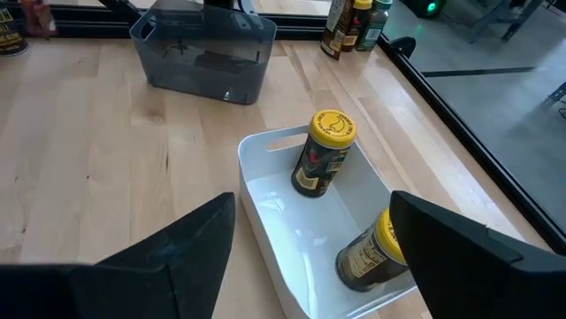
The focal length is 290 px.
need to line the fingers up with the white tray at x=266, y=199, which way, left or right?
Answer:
left
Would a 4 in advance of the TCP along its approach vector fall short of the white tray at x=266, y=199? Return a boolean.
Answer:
true
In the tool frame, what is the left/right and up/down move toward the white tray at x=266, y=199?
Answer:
left: 1.2 in / down: 4.7 in
